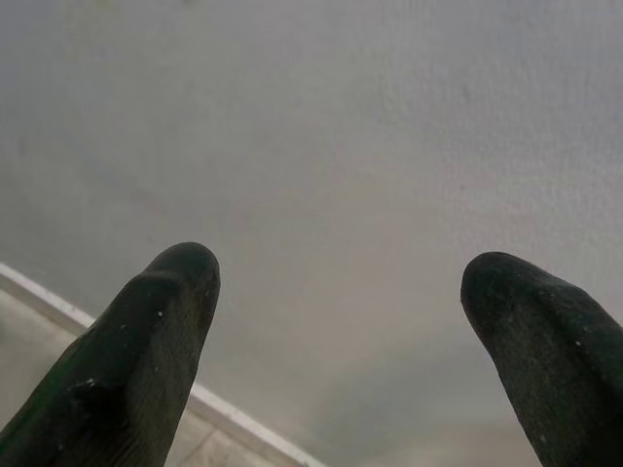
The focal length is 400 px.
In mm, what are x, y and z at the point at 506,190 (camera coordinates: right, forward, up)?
(107, 223, 25)

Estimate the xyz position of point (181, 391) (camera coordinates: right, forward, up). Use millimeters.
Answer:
(-27, 78, -31)

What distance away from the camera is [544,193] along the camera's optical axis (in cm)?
21.5

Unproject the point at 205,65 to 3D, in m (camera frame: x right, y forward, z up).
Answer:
(-0.073, 0.257, 0.110)

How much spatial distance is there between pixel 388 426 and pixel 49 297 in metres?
0.599

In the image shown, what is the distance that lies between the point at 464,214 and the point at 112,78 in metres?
0.276

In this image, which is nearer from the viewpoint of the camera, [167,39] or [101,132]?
[167,39]

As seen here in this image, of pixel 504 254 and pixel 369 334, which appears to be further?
pixel 369 334

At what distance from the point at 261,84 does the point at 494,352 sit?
8.37 inches

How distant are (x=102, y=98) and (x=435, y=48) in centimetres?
26.3

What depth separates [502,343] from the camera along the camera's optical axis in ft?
0.283

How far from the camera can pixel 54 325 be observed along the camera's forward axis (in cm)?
71.2

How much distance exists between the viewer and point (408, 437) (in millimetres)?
436

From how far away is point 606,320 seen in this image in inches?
2.65

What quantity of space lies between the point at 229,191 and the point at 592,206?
0.798 ft

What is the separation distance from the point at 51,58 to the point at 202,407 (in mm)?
549

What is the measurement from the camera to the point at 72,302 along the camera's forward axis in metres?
0.654

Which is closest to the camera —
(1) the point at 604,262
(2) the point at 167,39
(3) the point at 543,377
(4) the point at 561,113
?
(3) the point at 543,377

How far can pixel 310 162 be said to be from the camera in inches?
10.55

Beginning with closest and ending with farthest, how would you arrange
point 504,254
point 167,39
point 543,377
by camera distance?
point 543,377 → point 504,254 → point 167,39

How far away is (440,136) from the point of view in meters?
0.220

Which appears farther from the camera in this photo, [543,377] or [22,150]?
[22,150]

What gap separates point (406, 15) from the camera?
7.54 inches
